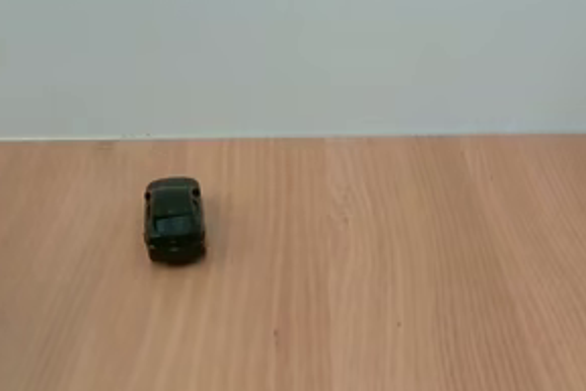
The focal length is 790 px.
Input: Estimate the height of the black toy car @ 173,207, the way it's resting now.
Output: 1.9 centimetres.
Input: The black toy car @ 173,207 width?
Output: 2.6 centimetres.
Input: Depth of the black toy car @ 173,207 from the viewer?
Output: 38.0 centimetres.
